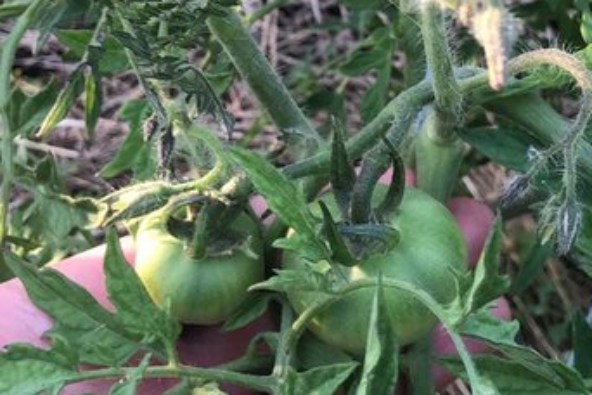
Q: Set the gripper width for the green tomato at [400, 264]: how wide is it? Use centimeters.
A: around 4.5 cm
Q: what depth is the green stem at [437, 44] at
Use centimeters.
A: around 40.8 cm
Q: Give the 3D distance separating the green tomato at [400, 264] and the green stem at [437, 44]. Use centimeters.
A: around 6.5 cm
Q: Camera-to-green tomato at [400, 264] range? Use centimeters.
A: around 44.4 cm
